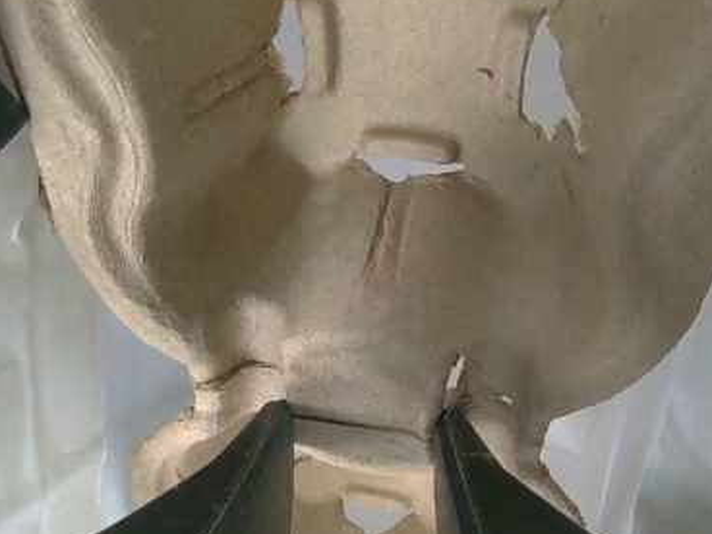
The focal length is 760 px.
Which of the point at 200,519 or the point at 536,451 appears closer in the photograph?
the point at 200,519

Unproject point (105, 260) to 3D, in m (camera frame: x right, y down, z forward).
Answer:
(-0.042, -0.001, 0.130)

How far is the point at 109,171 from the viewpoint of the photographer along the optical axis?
12.3 centimetres

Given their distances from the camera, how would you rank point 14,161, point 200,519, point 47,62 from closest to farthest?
point 200,519, point 47,62, point 14,161

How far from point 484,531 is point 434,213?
0.247 ft

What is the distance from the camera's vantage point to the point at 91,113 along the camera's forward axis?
0.117 meters

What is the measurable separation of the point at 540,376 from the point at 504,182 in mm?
38

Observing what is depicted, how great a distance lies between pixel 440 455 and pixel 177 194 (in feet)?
0.205

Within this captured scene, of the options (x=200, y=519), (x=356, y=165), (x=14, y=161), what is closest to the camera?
(x=200, y=519)

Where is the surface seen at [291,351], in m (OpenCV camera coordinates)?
(-0.012, 0.016, 0.143)

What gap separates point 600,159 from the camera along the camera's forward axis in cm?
11.5

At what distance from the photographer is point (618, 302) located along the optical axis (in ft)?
0.398

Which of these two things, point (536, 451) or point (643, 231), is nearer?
point (643, 231)

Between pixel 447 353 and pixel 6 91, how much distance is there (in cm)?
8.1

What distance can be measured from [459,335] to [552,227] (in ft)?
0.085

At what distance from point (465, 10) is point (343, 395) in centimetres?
7.2

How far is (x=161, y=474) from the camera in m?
0.160

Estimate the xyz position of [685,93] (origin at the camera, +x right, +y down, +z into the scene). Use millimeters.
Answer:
(45, -24, 102)

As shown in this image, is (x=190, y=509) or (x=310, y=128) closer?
(x=190, y=509)

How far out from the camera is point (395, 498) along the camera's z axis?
6.78 inches

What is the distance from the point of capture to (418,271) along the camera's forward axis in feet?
0.462

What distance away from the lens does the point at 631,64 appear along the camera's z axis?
110mm

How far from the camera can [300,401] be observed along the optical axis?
0.144 meters
